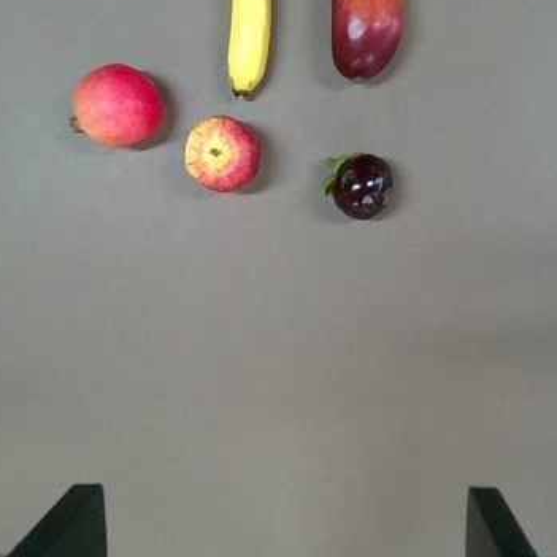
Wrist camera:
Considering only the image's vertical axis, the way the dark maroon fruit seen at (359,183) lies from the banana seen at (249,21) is down.
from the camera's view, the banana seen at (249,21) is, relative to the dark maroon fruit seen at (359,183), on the left.
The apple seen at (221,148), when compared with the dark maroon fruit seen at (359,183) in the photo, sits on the left.
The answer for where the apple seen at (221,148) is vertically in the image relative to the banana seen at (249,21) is down.
